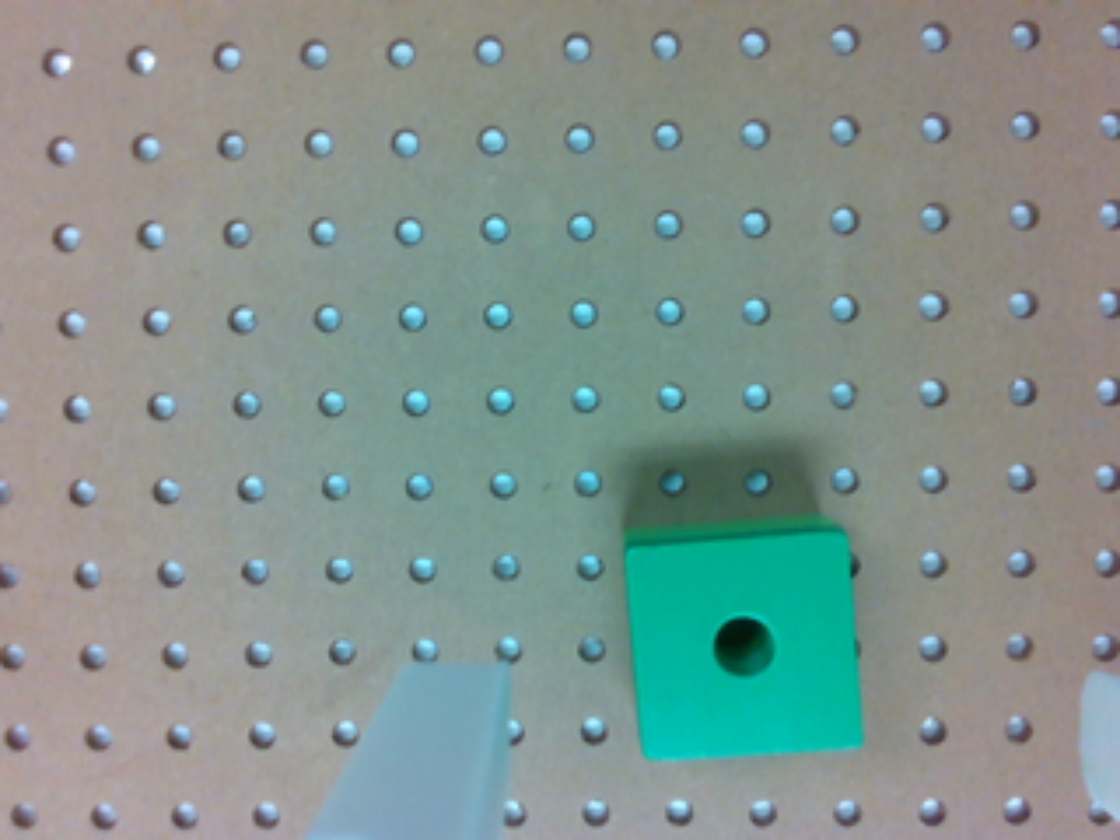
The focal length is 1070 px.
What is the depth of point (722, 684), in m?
0.292
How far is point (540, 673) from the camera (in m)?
0.325
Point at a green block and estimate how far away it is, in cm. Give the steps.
Pixel: (740, 603)
Edges: (734, 523), (752, 753)
Apparent size = sqrt((752 - 734)**2 + (753 - 523)**2) = 231 px
True size ~ 6.2 cm
Distance from the camera = focal length * true size / apparent size = 1070 * 6.2 / 231 = 28.7 cm
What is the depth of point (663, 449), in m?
0.318
